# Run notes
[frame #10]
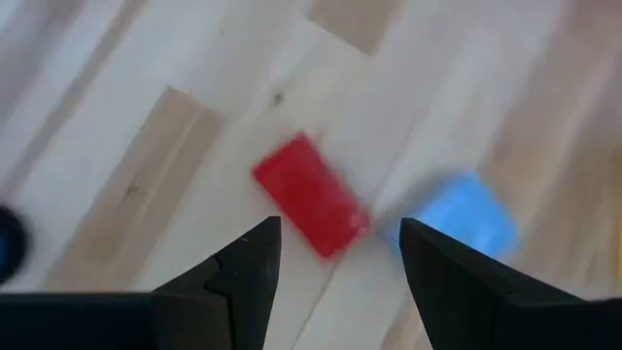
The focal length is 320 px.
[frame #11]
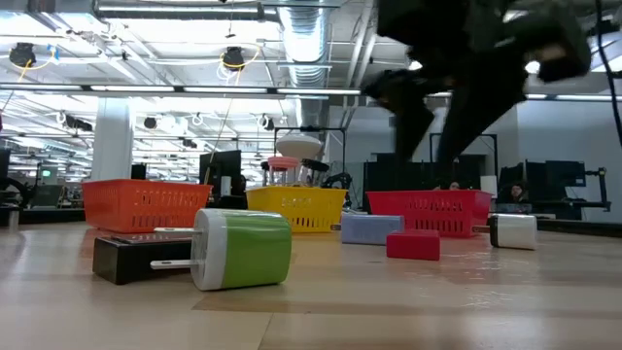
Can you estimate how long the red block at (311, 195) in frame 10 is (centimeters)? 6.2cm.
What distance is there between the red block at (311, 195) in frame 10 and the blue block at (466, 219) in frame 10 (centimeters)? 7.8cm.
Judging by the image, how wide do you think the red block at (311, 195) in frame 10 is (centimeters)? 3.4cm.
